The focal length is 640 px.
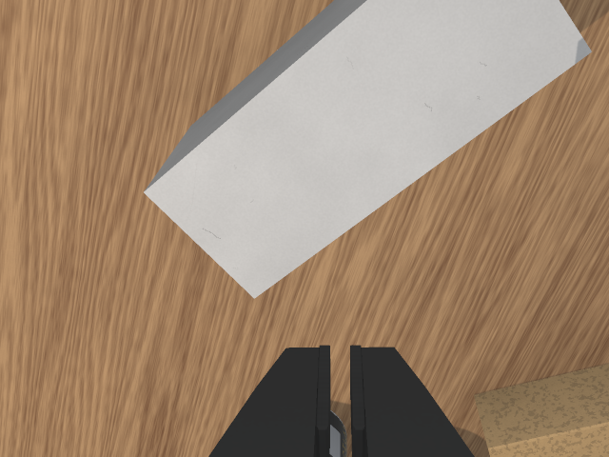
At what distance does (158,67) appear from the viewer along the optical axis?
263 millimetres

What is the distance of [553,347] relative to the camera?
1.031ft

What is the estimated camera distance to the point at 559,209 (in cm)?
28.1

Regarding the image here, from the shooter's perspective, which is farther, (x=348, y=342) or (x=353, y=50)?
(x=348, y=342)

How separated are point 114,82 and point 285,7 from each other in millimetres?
78

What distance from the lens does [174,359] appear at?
33.0cm

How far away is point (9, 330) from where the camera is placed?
0.33 metres

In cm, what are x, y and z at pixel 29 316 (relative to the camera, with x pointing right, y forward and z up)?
(-13.7, 32.3, -4.4)

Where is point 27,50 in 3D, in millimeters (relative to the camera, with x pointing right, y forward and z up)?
(-112, 263, 72)

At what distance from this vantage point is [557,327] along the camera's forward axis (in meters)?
0.31

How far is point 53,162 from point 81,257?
0.157ft

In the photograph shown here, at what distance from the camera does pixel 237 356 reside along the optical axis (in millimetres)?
328

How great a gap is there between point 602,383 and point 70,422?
0.28 m

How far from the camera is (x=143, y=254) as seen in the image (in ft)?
1.00

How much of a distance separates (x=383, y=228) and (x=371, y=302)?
1.60 inches
